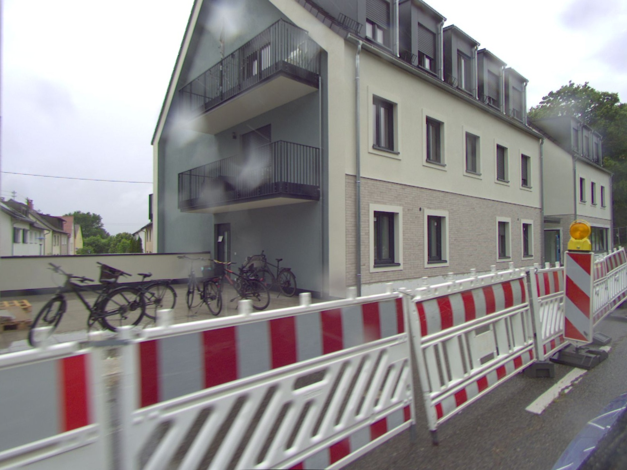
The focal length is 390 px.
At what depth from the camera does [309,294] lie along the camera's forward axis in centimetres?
1046

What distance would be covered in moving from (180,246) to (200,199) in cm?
483

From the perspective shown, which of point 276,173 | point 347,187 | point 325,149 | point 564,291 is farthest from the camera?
point 276,173

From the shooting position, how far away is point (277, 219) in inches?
455

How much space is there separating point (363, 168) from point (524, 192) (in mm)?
10450

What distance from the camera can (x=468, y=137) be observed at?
45.0 feet

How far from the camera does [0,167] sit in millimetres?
4846

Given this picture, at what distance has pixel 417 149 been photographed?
36.7 ft

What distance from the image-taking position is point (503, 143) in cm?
1555

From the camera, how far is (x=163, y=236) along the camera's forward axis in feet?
57.7

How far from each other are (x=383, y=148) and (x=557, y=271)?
5.77 m

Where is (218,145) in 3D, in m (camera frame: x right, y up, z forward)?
(-3.52, 3.17, 14.13)

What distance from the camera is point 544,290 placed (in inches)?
189

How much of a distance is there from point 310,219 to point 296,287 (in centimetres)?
181

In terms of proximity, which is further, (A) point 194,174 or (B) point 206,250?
(B) point 206,250

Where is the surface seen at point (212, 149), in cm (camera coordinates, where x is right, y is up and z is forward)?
(-381, 311, 1445)

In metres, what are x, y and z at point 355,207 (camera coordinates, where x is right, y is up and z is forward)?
(0.97, 0.63, 9.25)

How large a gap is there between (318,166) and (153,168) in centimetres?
1066

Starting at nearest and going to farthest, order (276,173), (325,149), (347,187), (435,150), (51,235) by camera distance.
(347,187) < (325,149) < (276,173) < (435,150) < (51,235)

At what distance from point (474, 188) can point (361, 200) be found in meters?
6.06

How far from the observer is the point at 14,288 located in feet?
33.6

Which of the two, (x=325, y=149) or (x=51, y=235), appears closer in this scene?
(x=325, y=149)

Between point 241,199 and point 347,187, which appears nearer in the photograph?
point 347,187
